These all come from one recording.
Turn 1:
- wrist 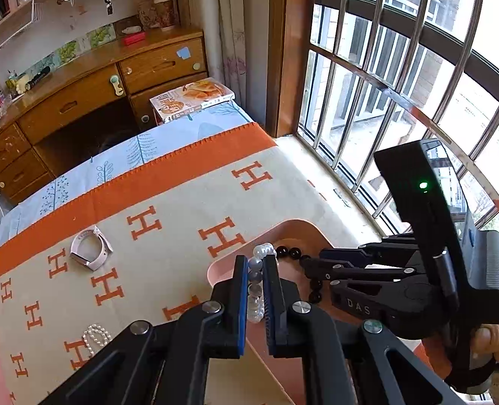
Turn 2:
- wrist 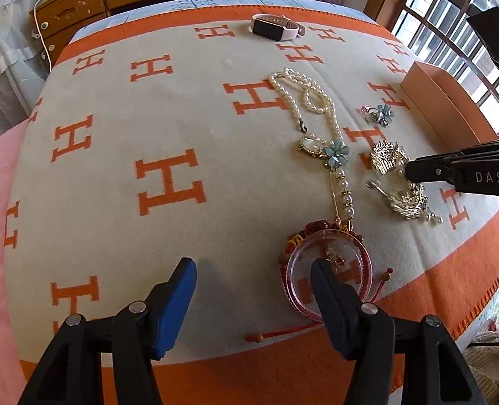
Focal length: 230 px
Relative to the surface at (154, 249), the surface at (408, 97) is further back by 100 millimeters.
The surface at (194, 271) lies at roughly 117 millimeters from the camera.
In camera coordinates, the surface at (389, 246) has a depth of 148 millimeters.
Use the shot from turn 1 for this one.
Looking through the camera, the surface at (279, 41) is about 598 millimeters away.
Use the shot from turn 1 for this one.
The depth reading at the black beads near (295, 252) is 265 millimeters.
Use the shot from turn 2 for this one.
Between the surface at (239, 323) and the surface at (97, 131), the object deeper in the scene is the surface at (97, 131).
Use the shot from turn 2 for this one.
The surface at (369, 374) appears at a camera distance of 44 millimeters.
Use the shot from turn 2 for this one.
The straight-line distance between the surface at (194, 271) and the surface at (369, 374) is 97 millimeters.
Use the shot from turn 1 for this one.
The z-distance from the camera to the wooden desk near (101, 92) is 677 millimeters.
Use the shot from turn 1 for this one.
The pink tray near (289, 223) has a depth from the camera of 256 millimeters.
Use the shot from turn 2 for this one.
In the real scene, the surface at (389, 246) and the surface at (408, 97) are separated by 223 millimeters, point to point.
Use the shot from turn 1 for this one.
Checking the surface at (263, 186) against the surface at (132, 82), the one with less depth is the surface at (263, 186).
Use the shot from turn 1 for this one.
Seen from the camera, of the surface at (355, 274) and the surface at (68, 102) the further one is the surface at (68, 102).
